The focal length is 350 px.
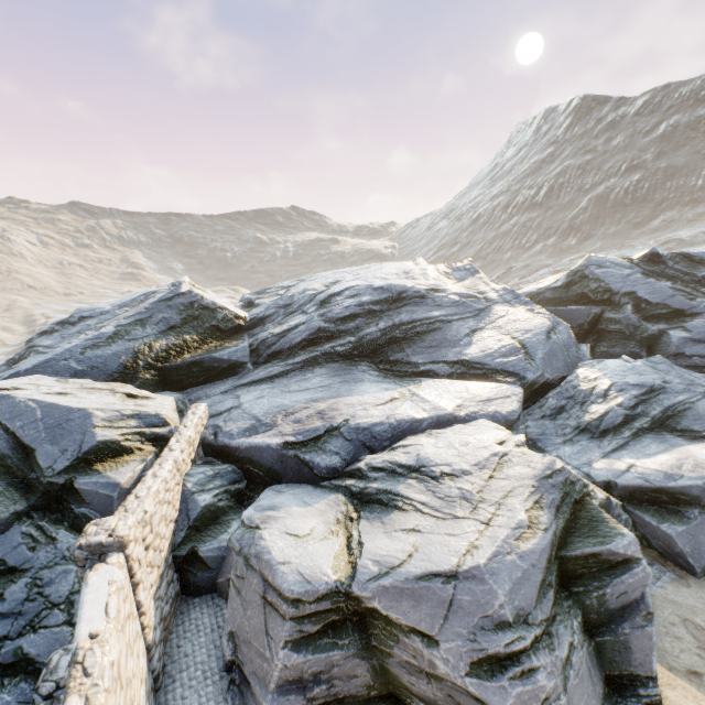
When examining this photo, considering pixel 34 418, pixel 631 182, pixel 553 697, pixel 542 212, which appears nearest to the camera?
pixel 553 697

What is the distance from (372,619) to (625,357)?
1330 cm

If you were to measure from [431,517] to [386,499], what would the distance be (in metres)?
1.18

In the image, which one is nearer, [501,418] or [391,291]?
[501,418]

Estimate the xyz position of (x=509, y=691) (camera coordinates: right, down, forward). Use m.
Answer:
(1.90, 4.11, 4.27)

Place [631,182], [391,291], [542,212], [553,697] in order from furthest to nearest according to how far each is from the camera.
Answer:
[542,212], [631,182], [391,291], [553,697]

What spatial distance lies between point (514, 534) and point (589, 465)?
239 inches

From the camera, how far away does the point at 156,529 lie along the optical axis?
698 cm

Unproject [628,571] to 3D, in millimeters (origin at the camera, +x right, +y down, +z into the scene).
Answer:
(4452, 3528, 5688)

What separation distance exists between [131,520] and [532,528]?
21.4 ft

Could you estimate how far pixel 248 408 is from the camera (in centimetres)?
1134

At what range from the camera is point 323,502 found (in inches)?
314

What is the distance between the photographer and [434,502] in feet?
21.6

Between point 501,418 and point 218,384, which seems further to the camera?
point 218,384

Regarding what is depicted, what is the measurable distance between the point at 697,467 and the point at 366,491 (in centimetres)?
826

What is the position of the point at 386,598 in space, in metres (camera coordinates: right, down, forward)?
(0.49, 3.57, 5.12)

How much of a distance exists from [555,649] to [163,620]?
696cm

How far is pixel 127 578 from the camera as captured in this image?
5.43 m

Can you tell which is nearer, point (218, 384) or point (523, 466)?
point (523, 466)

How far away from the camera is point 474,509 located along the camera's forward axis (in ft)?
20.0

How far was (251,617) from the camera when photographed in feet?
20.1

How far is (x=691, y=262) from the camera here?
55.4 ft

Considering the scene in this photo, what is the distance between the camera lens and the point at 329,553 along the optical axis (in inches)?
244
